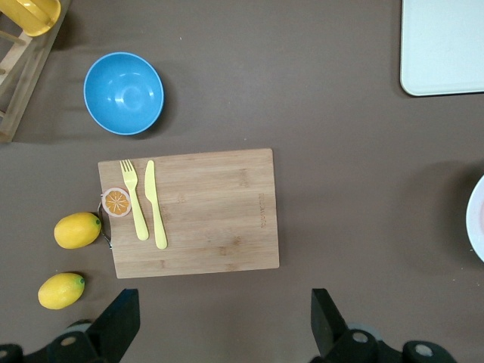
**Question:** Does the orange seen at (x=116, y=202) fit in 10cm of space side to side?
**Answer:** Yes

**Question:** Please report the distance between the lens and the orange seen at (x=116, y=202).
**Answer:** 55.7cm

